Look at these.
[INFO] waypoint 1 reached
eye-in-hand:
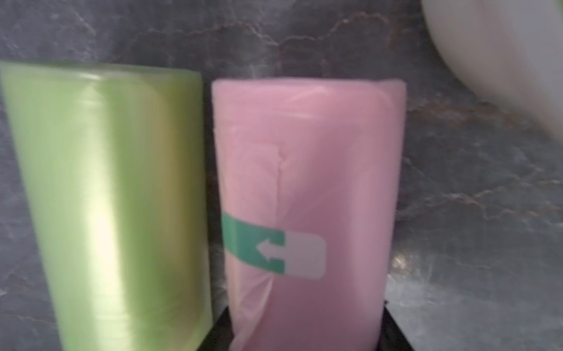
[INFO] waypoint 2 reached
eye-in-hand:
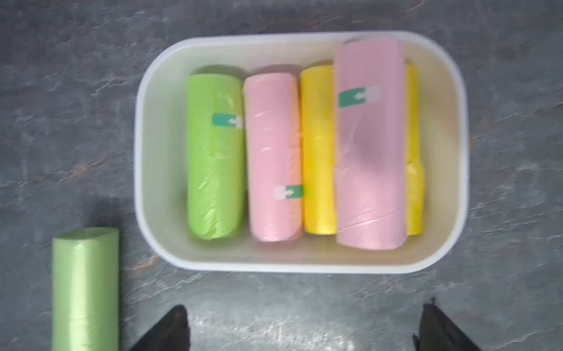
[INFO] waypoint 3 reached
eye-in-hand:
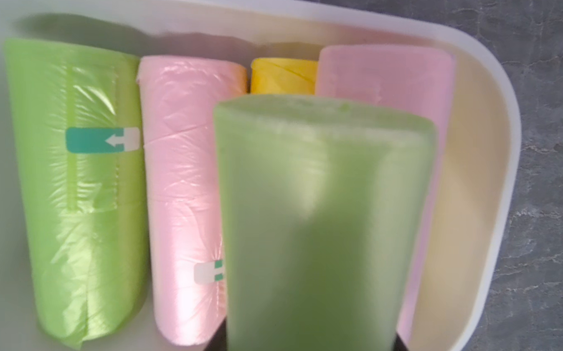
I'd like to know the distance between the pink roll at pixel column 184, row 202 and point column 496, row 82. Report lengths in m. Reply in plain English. I get 0.142 m.
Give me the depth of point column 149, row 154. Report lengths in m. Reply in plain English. Estimated at 0.128 m.
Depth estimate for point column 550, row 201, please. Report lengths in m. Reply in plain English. That's 0.203 m.
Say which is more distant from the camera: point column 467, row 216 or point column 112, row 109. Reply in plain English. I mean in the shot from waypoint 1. Point column 467, row 216, by depth.
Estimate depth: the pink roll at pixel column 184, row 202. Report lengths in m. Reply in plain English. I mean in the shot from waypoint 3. It's roughly 0.128 m from the lens.
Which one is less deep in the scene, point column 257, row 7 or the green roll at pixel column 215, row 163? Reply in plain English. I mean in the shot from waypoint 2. The green roll at pixel column 215, row 163 is closer to the camera.
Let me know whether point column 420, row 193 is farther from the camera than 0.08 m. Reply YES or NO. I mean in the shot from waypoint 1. YES
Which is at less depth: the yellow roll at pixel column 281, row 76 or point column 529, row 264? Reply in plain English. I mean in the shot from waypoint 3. The yellow roll at pixel column 281, row 76, it seems.
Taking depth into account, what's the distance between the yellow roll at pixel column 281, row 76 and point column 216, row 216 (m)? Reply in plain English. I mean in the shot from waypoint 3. Looks like 0.066 m.
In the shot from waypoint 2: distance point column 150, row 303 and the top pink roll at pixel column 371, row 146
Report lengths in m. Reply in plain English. I'd say 0.258 m.
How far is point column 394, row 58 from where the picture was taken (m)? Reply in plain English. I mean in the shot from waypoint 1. Somewhere near 0.090 m.
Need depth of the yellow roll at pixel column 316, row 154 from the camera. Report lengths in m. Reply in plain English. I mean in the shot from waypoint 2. I'd estimate 0.222 m.
